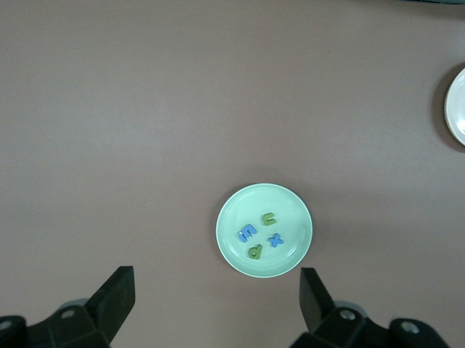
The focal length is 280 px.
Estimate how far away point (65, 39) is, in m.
0.57
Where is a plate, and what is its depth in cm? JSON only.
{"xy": [264, 224], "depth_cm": 60.3}
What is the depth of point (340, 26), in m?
0.59
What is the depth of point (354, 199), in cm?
61.2
